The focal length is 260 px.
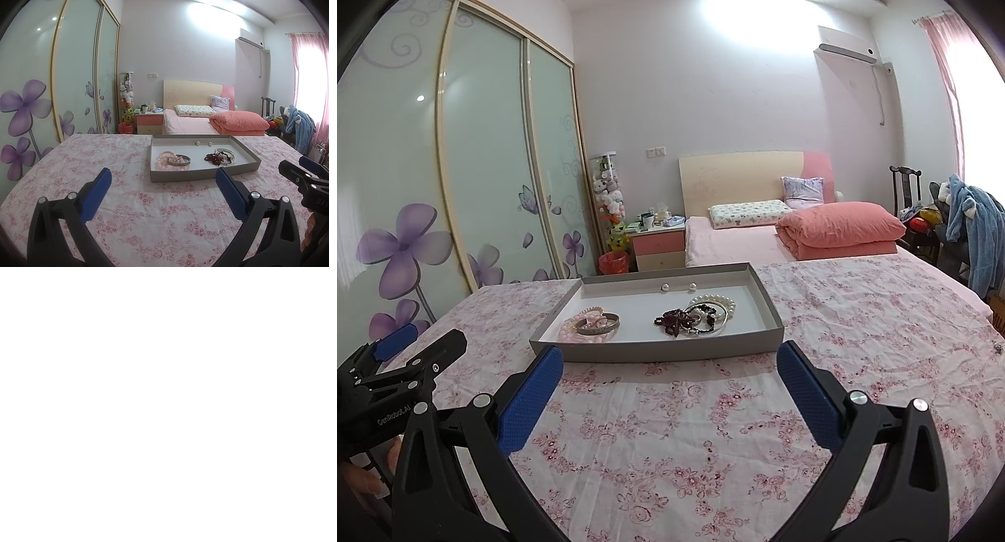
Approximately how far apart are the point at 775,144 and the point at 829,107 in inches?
30.82

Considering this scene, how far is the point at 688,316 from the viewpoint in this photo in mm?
357

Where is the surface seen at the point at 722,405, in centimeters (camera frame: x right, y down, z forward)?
(4.9, 12.9, 22.0)

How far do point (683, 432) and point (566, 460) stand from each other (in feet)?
0.363

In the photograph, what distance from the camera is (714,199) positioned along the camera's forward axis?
7.195 feet

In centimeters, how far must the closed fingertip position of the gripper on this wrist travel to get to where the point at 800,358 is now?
6.5

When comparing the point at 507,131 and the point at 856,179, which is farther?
the point at 856,179

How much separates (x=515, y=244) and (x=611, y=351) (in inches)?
51.23

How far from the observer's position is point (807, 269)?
46.1cm

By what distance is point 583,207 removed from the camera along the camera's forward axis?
218.8 centimetres

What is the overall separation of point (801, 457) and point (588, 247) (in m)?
2.274

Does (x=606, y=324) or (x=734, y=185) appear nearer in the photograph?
(x=606, y=324)

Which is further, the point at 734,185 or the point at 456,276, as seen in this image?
the point at 734,185

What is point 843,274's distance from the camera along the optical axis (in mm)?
414

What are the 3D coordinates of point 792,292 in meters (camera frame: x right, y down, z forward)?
(0.200, 0.036, 0.392)

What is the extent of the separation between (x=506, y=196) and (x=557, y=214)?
550mm

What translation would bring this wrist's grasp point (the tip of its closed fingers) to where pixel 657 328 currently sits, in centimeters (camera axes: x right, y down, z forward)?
(-1.9, 4.4, 22.6)

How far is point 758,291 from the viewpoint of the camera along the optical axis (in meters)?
0.386

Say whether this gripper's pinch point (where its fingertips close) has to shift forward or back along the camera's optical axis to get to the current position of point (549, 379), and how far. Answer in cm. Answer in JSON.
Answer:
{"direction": "back", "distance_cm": 3.8}

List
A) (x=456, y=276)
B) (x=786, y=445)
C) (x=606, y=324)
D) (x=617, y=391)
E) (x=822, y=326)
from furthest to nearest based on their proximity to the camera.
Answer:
1. (x=456, y=276)
2. (x=606, y=324)
3. (x=822, y=326)
4. (x=617, y=391)
5. (x=786, y=445)

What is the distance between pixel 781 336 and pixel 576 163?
7.477ft

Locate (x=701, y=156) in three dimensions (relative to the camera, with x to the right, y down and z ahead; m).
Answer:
(0.267, -1.001, 2.089)

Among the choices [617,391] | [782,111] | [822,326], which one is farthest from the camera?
[782,111]

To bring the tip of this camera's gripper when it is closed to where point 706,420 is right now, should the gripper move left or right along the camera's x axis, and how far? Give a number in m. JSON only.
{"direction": "right", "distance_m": 0.031}

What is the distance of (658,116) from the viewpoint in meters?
2.021

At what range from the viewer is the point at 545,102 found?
4.830 ft

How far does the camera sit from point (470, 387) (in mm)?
248
